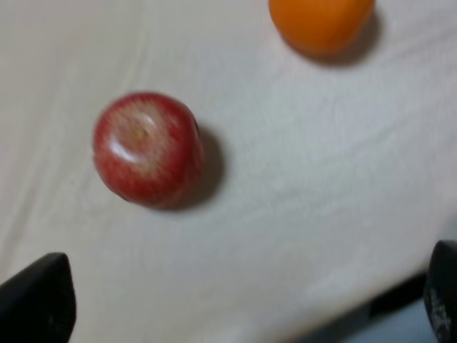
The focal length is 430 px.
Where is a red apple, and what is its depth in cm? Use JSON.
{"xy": [148, 148], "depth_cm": 26.3}
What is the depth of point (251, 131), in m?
0.34
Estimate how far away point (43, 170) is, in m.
0.33
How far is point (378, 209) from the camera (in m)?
0.33
